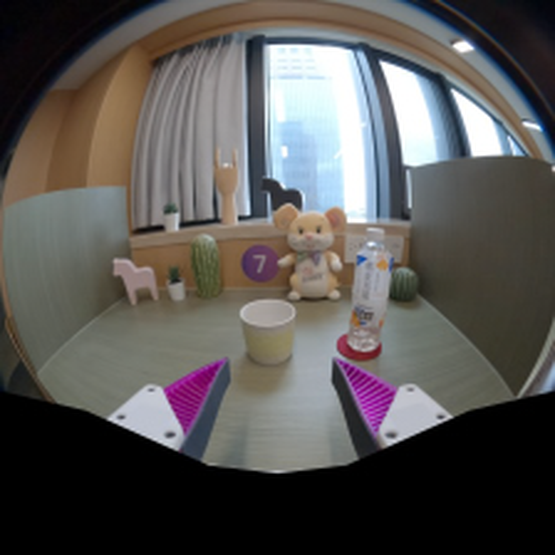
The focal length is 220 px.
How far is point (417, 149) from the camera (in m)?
1.030
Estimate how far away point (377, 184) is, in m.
1.165
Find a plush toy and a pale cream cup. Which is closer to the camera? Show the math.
Plush toy: at (310, 236), depth ≈ 52.4 cm
Pale cream cup: at (273, 330), depth ≈ 31.9 cm
Compare the depths: 31.9 < 52.4
Closer to the camera: pale cream cup
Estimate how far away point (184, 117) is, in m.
0.767
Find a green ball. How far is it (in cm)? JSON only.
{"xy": [402, 286], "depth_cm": 53.1}
